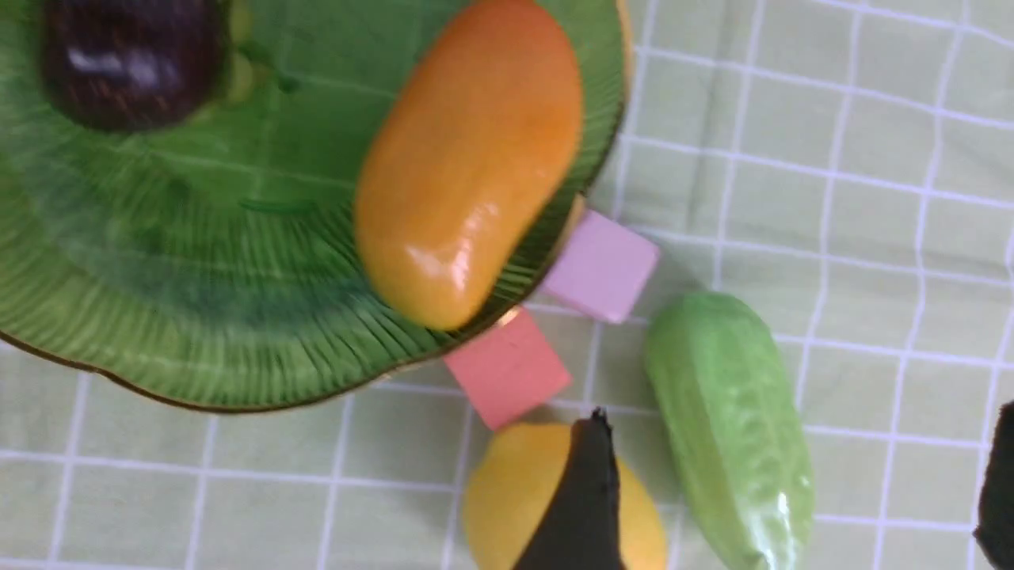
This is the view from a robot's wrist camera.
| grip width for the pink foam cube at 596,279 (cm) | 3.4 |
| line length the lemon at 519,472 to the green plate at 184,287 (cm) | 14.7 |
| camera depth of the light green gourd (cm) | 27.0 |
